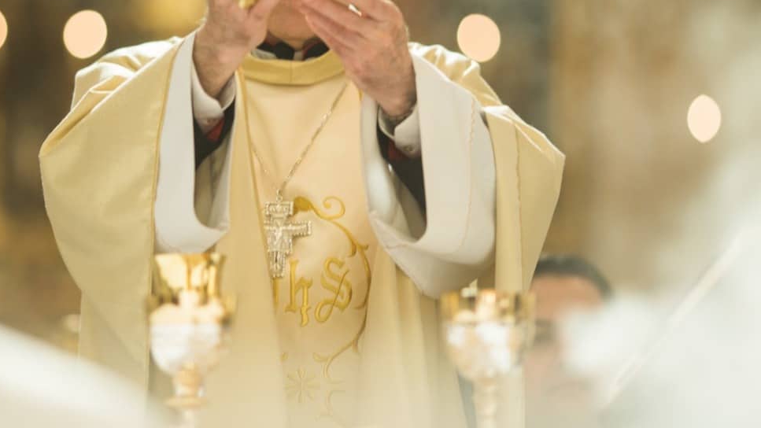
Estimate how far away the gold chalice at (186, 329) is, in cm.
828.0
